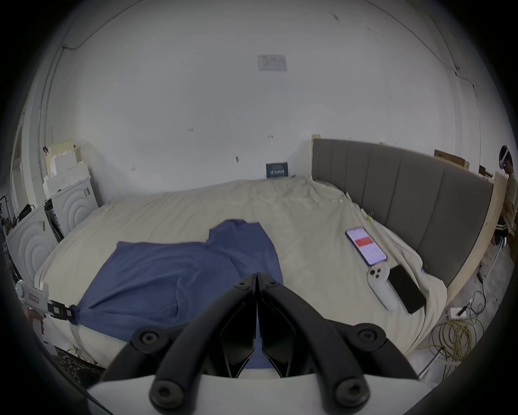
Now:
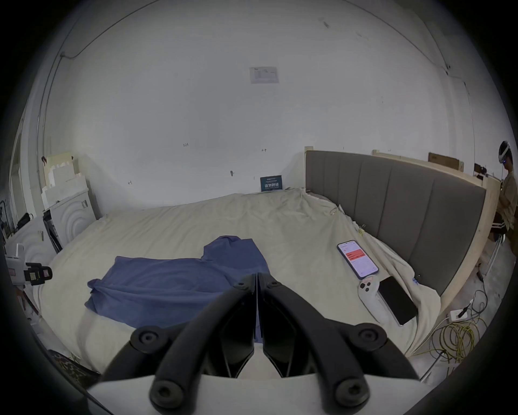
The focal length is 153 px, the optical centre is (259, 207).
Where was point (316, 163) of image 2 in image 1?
[324, 151]
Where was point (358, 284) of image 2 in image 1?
[367, 270]
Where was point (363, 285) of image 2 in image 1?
[372, 272]
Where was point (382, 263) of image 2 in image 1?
[390, 251]
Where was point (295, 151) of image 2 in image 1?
[302, 139]
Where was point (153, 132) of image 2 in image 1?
[157, 118]
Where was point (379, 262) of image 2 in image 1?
[388, 250]
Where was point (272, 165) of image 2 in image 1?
[278, 152]
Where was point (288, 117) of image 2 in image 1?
[296, 105]
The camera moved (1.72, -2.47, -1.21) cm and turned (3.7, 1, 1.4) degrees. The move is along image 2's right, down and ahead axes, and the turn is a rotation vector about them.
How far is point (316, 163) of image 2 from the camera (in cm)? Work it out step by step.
Same point in image 1: (324, 151)
Lens distortion: too large to triangulate
Depth ~ 91.0 cm
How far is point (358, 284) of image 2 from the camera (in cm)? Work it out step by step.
Same point in image 1: (367, 270)
Lens distortion: too large to triangulate
Depth ~ 33.1 cm
